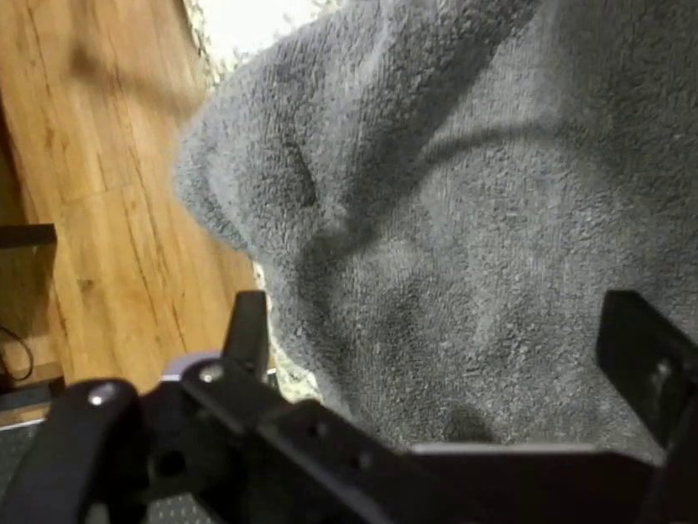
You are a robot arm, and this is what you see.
### If you measured from the camera, would the grey towel at pixel (496, 229) or the spot at pixel (196, 344) be closer?
The grey towel at pixel (496, 229) is closer to the camera.

### Is the wood floor at pixel (117, 206) or is the spot at pixel (621, 389) the farther one from the camera?
I'd go with the wood floor at pixel (117, 206).

### What is the depth value of the spot at pixel (30, 343)?
Estimated at 128 cm.

### quick check: the spot at pixel (417, 416) or the spot at pixel (179, 75) closer to cam?
Should be the spot at pixel (417, 416).

### What's the z-distance of the spot at pixel (43, 320) from the camera?
The depth is 128 cm.

### Where along the depth axis is the spot at pixel (48, 140), counting from the camera?
125 cm from the camera.

### I need the actual distance from the spot at pixel (621, 389) to the grey towel at pixel (496, 229), not the on-screen one.
Close to 13 cm.

